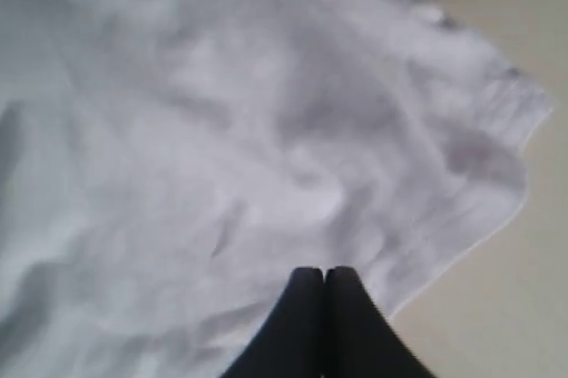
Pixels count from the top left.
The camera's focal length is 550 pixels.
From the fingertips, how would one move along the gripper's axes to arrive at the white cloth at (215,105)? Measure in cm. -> 3.7 cm to the left, 1.9 cm up and 9.3 cm forward
